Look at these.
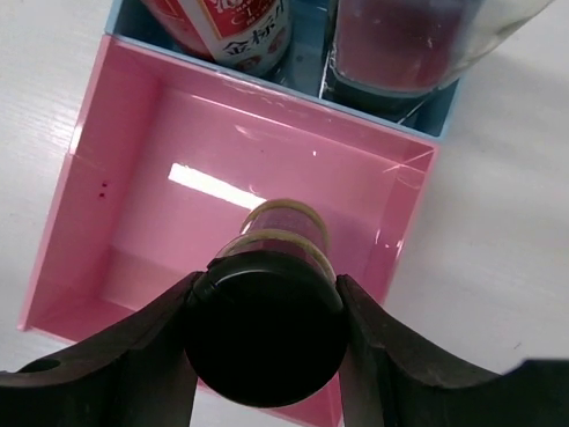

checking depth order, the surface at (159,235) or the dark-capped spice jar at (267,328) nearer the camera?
The dark-capped spice jar at (267,328).
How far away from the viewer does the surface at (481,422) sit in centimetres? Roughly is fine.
4 centimetres.
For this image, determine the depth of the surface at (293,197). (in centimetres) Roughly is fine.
28 centimetres.
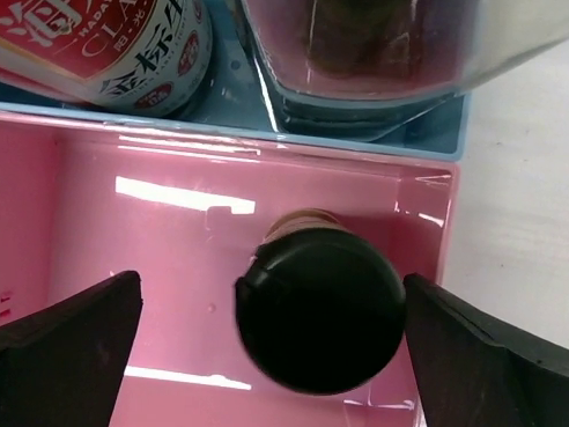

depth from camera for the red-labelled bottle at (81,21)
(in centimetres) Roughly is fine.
9 centimetres.
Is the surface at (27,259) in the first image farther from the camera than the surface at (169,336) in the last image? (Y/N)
Y.
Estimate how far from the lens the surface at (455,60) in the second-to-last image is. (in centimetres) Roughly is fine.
14 centimetres.
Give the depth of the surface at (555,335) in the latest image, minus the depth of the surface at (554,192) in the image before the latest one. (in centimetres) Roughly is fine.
-7 centimetres.
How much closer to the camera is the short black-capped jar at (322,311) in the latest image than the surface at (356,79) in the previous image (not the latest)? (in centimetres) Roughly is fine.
8 centimetres.
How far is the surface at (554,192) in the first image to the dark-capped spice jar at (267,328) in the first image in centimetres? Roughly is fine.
25 centimetres.
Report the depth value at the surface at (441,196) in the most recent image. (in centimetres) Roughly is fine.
15 centimetres.
